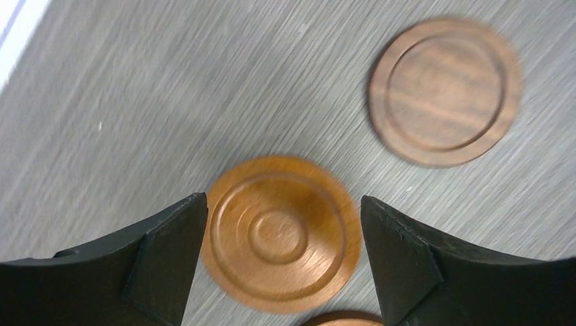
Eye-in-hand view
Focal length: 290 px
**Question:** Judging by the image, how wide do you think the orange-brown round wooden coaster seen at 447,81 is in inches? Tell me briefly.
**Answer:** Around 3.5 in across.

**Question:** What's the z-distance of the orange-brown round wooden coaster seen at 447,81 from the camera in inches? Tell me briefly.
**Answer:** Depth: 7.1 in.

